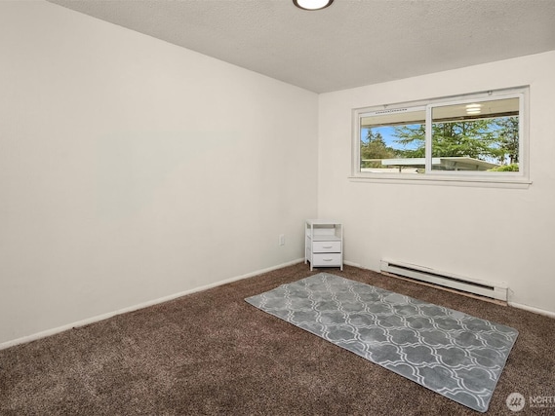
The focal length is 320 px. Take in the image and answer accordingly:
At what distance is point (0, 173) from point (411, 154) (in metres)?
3.81

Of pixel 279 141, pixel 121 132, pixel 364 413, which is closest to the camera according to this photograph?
pixel 364 413

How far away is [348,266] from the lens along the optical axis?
4.23 meters

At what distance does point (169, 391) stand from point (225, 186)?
6.82 ft

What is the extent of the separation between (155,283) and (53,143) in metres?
1.40

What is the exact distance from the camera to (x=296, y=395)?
1747mm

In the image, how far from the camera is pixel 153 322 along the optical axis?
102 inches

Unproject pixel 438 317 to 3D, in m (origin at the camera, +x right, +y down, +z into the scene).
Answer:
(1.36, 0.92, 2.70)

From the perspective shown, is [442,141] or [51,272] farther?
[442,141]

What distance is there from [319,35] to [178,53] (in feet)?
4.21

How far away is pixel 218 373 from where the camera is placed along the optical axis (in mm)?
1931

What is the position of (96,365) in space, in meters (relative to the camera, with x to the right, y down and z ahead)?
(-1.12, 0.98, 2.03)

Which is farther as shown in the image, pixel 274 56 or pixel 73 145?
pixel 274 56

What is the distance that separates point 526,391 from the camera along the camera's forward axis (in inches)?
69.3

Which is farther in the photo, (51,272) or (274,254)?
(274,254)

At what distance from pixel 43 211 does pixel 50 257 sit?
0.33m

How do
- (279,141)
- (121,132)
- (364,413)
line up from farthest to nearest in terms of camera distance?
1. (279,141)
2. (121,132)
3. (364,413)

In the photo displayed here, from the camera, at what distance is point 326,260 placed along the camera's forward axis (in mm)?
3996

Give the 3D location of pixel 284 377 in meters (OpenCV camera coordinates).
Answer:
(0.04, 0.99, 1.89)

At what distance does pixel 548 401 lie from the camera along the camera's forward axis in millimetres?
1681

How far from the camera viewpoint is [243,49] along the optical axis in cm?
296

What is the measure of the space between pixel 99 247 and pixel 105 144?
2.69 feet

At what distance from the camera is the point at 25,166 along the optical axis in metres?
2.23
